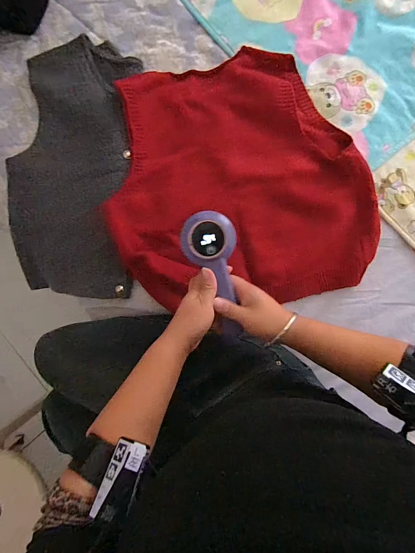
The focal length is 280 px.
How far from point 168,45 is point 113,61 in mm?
118

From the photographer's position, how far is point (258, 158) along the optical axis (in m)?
0.525

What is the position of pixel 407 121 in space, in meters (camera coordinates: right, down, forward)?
(0.391, -0.304, 0.546)

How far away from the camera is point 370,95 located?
544mm

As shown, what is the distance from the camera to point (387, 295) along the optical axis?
538 mm

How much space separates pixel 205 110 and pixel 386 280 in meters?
0.465

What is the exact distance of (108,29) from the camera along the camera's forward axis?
56.1 centimetres

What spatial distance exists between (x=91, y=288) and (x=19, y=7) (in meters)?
0.556

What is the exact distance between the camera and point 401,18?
551 millimetres

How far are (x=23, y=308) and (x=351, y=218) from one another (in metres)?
1.230

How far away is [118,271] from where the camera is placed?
520mm

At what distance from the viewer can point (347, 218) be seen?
51.9 centimetres

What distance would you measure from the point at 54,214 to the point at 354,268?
56.9 centimetres

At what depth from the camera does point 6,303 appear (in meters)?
1.090

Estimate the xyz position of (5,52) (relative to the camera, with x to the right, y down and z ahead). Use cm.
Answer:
(-40.1, -44.6, 55.5)

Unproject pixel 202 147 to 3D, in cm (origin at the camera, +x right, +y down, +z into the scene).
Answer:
(-0.9, -23.8, 51.7)

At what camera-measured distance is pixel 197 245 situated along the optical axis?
0.375 metres

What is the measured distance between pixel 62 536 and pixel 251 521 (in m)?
0.190
